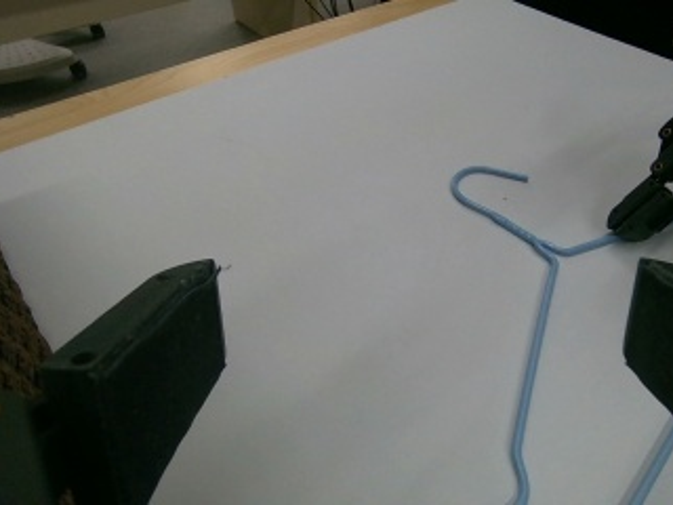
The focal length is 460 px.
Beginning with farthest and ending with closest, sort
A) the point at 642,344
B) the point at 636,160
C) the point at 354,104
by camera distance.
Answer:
1. the point at 354,104
2. the point at 636,160
3. the point at 642,344

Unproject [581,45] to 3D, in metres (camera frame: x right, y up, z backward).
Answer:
(0.274, 0.232, -0.485)

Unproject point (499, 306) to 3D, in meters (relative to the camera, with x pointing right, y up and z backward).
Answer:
(0.095, -0.031, -0.258)

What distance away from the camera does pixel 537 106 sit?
0.401 metres

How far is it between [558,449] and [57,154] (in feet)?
1.296

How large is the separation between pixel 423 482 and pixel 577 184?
0.811ft

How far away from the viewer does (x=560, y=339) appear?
24.1 cm

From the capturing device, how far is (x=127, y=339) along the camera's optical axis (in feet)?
0.224

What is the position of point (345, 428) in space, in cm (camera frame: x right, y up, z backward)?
(0.5, -8.3, -21.6)

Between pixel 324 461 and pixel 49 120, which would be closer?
pixel 324 461

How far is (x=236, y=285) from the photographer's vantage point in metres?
0.277

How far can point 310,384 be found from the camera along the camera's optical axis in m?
0.231

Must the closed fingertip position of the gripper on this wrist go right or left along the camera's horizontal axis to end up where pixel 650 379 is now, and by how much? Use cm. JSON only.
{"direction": "right", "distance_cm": 4.1}

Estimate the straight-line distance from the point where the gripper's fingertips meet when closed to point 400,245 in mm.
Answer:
183

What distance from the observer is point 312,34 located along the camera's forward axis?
0.539 metres

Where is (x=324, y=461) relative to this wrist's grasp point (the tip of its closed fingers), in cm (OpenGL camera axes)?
(-2.5, -8.6, -9.3)

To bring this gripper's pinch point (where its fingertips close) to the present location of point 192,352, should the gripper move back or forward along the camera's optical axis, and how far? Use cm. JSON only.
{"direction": "back", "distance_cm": 2.8}

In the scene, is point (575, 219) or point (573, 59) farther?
point (573, 59)

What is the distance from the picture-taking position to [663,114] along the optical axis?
388 millimetres

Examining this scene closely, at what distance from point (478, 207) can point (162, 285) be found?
0.264 meters

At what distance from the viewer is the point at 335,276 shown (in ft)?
0.913

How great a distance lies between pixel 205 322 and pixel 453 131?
335 millimetres

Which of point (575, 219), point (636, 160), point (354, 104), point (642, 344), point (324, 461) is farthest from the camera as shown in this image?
point (354, 104)

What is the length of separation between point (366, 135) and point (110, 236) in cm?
20.4

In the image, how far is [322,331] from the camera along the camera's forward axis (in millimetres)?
252

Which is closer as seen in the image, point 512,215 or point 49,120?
point 512,215
